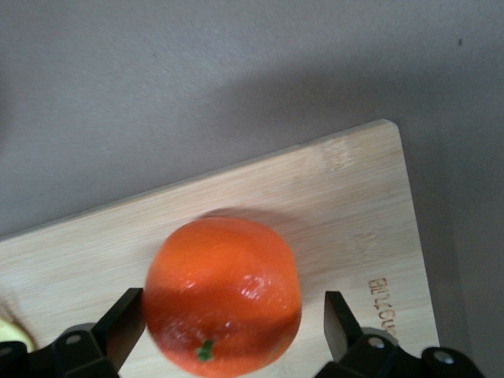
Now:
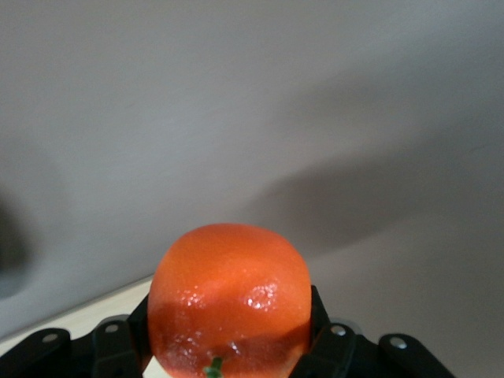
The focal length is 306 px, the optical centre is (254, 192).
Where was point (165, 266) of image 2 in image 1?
moved
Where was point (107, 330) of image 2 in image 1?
on the gripper
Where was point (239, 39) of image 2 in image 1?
out of view
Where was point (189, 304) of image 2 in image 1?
moved
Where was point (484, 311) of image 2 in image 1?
out of view
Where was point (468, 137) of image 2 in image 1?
out of view
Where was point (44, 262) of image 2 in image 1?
[9, 135]
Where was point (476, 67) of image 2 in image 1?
out of view
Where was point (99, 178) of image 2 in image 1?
out of view
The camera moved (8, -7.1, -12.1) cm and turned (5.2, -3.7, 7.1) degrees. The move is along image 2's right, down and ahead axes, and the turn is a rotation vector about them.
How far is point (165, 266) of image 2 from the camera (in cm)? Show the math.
Match in image 1: it moved, so can't triangulate
Estimated depth ≈ 12.7 cm
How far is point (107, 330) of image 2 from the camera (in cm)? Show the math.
Match in image 1: it moves with the camera, so can't triangulate
Estimated depth ≈ 10.9 cm
